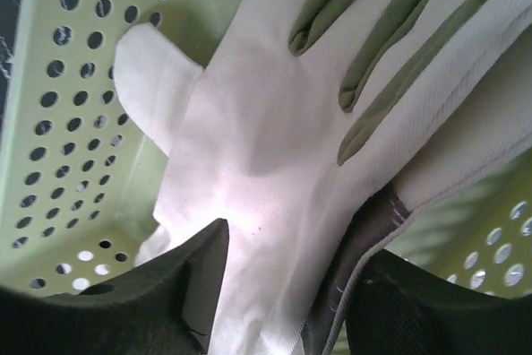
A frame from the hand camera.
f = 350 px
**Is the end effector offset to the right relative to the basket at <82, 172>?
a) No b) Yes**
b

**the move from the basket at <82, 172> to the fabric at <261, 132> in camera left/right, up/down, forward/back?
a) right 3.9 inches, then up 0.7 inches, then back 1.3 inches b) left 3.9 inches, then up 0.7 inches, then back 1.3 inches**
a

